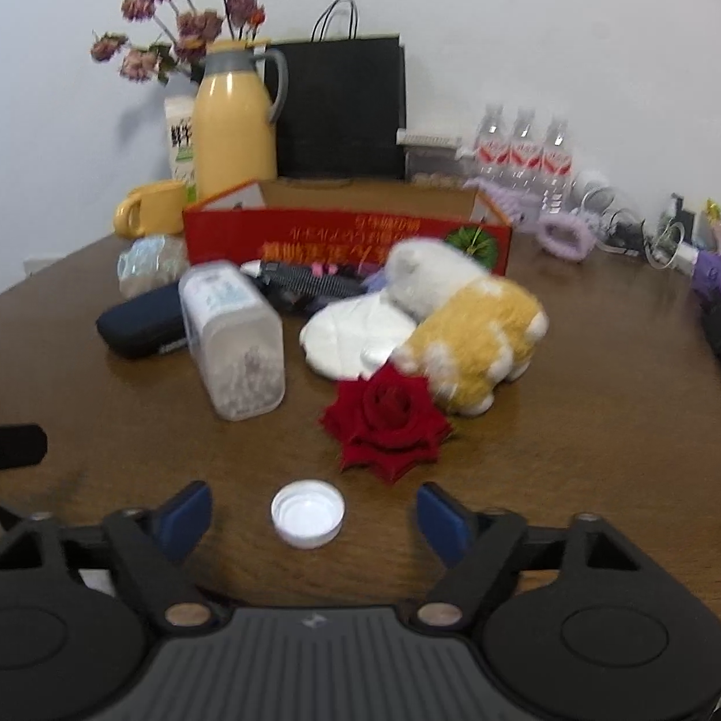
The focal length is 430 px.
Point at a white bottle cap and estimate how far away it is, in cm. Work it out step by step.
Location: (308, 514)
Edge pixels: (270, 514), (344, 514)
Apparent span = 344 - 270 = 74 px
Actual span ≈ 3.1 cm
Distance from the camera = focal length × actual span / apparent span = 430 × 3.1 / 74 = 18.0 cm
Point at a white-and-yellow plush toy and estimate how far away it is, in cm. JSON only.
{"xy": [477, 329], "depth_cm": 21.5}
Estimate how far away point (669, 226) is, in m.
0.571
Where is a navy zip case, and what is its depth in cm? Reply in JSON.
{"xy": [139, 326], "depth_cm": 28.7}
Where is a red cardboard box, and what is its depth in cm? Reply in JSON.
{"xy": [350, 237], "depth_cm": 38.6}
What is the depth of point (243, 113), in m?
0.557
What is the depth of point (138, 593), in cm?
6.3
